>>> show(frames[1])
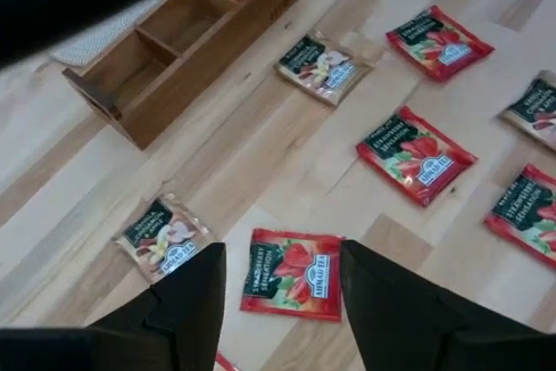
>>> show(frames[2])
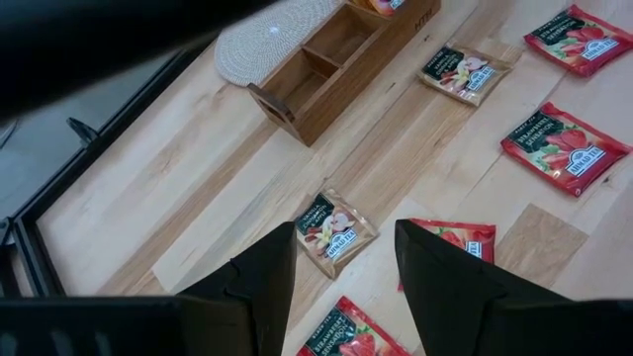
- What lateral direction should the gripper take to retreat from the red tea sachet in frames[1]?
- Left.
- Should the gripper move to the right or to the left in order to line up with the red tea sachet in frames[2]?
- Right.
